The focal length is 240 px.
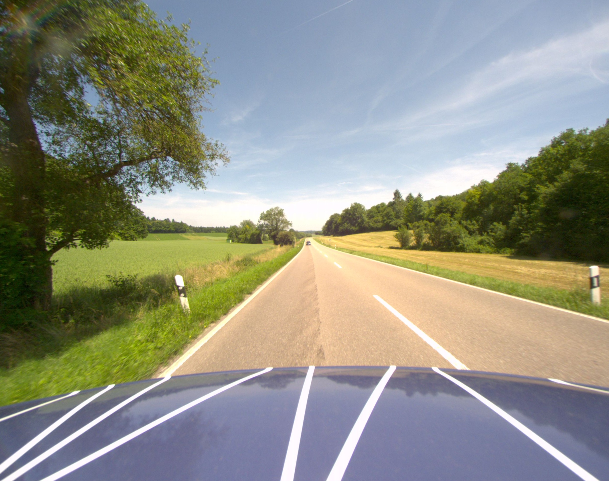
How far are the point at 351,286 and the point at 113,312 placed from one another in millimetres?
7912

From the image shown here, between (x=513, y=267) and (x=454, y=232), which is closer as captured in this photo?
(x=513, y=267)

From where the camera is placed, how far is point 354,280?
402 inches

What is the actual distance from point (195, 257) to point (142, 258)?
636 centimetres

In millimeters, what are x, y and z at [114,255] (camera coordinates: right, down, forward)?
(-17773, 1475, 23117)

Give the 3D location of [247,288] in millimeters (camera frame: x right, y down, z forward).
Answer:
(-2022, 1706, 8586)

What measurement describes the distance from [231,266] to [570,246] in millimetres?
46253

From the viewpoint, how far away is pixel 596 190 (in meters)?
28.4

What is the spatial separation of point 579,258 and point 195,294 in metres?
49.0

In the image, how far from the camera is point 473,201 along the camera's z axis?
2095 inches

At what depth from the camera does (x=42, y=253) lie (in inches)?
239

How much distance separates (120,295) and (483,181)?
223 ft

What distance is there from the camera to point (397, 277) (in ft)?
35.4

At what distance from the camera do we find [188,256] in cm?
2820

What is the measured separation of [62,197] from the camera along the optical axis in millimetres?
5852

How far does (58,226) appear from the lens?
563cm

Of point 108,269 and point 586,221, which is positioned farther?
point 586,221

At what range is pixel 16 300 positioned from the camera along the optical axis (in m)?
5.73

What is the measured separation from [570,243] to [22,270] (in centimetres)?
5230

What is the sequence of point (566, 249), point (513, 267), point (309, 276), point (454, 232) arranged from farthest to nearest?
point (454, 232)
point (566, 249)
point (513, 267)
point (309, 276)

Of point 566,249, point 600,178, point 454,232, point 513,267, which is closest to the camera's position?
point 513,267

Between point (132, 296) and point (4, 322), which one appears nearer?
point (4, 322)

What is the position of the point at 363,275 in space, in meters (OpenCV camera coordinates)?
(2.90, 1.76, 11.72)
